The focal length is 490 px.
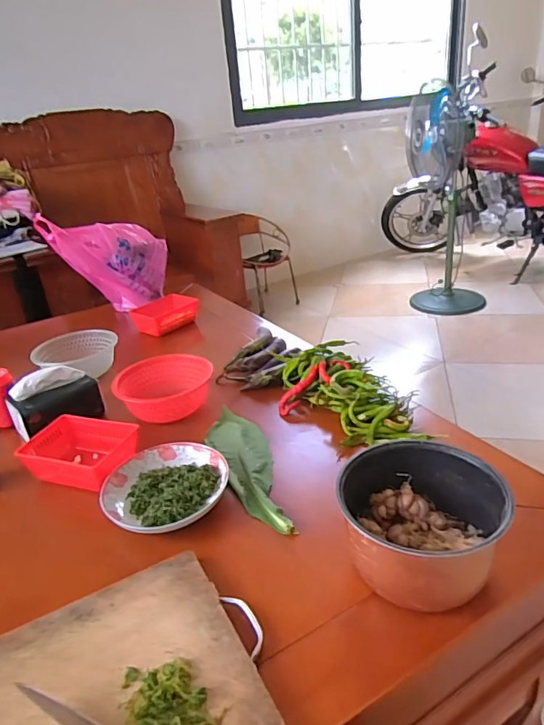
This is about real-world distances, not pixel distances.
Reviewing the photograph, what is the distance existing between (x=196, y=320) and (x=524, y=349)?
1703 mm

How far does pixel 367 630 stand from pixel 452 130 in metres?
2.435

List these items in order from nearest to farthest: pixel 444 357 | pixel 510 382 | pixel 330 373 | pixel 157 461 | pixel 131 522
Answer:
pixel 131 522 → pixel 157 461 → pixel 330 373 → pixel 510 382 → pixel 444 357

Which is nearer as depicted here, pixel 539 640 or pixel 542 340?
pixel 539 640

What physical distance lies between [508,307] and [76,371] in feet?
7.520

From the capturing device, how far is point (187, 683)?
1.424ft

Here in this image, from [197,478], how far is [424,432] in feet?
1.188

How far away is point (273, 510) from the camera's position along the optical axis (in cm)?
64.3

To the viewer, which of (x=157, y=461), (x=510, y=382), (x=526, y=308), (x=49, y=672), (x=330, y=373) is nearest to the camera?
(x=49, y=672)

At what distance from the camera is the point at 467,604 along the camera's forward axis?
0.507 m

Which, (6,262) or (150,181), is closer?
(6,262)

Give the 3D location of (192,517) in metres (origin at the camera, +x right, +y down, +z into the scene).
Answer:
(-0.102, 0.201, 0.633)

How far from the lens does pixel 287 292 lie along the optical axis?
2.829 meters

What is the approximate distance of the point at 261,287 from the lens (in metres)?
2.777

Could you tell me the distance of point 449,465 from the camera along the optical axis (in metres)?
0.582

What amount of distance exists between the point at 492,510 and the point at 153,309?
3.150 feet

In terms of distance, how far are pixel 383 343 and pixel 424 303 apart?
0.306 metres

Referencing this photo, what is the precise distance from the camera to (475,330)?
8.100ft

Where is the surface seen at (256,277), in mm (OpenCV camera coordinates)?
(-84, -468, 2709)

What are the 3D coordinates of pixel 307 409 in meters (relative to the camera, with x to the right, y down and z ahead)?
(0.064, 0.085, 0.890)

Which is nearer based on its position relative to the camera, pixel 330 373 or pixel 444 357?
pixel 330 373

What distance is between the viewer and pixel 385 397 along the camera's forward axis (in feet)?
2.755

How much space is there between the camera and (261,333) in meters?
1.110
